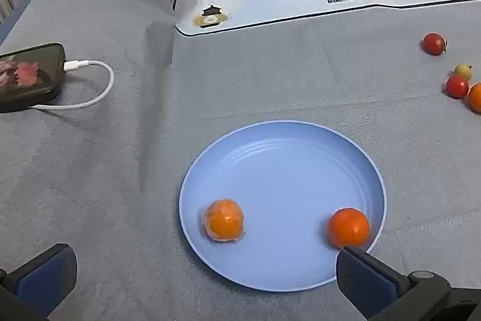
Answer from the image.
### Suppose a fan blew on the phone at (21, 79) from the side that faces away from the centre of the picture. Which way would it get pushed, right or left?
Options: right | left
right

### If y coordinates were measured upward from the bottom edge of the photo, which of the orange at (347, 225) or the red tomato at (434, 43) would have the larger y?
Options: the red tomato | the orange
the red tomato

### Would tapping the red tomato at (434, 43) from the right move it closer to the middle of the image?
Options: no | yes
yes

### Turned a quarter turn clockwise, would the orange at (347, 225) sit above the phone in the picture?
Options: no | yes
no

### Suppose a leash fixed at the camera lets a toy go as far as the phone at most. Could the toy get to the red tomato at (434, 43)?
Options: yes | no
no

